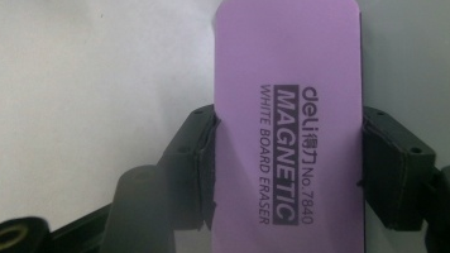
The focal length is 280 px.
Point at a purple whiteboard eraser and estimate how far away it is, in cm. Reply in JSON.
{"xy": [288, 218], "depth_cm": 7.9}
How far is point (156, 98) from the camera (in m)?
0.163
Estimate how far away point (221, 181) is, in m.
0.084
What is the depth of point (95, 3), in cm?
19.1
